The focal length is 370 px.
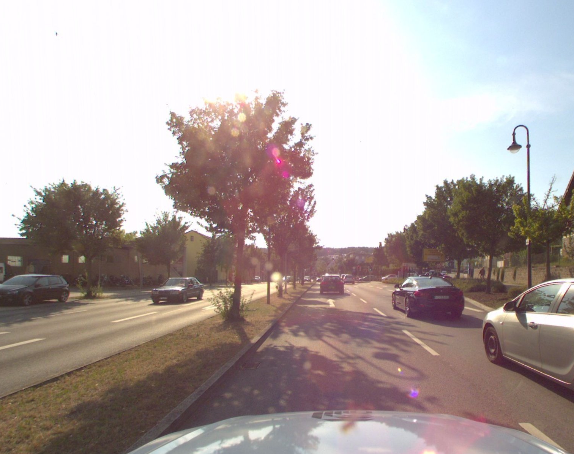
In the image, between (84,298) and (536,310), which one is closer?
(536,310)

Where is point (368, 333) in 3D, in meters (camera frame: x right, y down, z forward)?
(2.08, 2.64, 8.81)

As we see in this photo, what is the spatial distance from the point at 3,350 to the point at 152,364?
450cm

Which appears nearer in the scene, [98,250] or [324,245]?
[98,250]

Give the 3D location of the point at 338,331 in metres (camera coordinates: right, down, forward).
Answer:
(1.40, 2.74, 9.49)

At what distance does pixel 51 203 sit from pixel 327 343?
824 inches

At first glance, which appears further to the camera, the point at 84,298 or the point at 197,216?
the point at 84,298

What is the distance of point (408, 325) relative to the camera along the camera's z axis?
989 cm

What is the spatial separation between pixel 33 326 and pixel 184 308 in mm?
5819

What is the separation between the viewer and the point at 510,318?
5.05m

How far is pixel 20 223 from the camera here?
2310 cm

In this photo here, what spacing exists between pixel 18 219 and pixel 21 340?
17.1 metres

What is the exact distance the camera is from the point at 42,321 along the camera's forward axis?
13513mm

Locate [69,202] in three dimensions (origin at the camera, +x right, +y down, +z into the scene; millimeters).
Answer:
(-12346, -1256, 23620)

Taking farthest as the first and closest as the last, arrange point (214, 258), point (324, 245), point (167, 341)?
point (214, 258) → point (324, 245) → point (167, 341)

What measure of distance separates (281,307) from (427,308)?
6.38 meters

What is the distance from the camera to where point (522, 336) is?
4449 mm

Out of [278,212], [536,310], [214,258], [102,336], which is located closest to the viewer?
[536,310]

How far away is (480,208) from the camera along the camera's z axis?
63.0 ft

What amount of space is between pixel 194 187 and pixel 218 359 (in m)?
4.15

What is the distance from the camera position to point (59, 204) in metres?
23.5

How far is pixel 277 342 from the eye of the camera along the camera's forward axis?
7.99 meters

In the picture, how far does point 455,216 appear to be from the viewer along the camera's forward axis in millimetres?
20581
